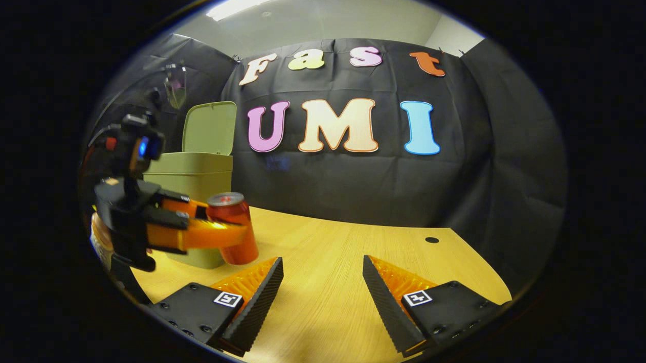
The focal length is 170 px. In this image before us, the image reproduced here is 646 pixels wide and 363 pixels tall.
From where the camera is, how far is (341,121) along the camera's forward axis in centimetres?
67.6

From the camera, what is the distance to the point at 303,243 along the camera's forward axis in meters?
0.446

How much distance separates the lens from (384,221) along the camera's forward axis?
63.0 centimetres

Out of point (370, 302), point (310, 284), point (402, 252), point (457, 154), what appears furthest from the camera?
point (457, 154)

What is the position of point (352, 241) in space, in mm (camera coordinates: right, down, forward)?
(92, 212, 473)

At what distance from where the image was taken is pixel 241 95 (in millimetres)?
896

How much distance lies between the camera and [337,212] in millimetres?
696

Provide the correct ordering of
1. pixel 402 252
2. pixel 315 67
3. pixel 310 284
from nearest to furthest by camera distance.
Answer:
pixel 310 284, pixel 402 252, pixel 315 67

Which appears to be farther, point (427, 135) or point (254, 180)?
point (254, 180)

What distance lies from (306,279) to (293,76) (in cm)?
106.7

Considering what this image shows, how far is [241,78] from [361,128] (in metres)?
1.097

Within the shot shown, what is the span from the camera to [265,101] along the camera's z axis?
2.680 ft

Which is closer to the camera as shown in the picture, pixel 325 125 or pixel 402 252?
pixel 402 252

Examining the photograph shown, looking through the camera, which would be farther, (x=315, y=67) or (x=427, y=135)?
(x=315, y=67)

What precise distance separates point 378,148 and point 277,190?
1.731 ft

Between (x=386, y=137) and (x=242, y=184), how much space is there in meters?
0.817

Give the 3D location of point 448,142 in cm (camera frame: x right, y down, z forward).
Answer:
(53.3, -19.3, 51.8)

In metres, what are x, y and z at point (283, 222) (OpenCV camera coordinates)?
(-0.164, 0.188, 0.631)

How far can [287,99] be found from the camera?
2.516ft

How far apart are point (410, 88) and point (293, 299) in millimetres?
942

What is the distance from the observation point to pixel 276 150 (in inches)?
31.00

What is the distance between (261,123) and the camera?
0.821m

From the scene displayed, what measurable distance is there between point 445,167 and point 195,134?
0.933 m
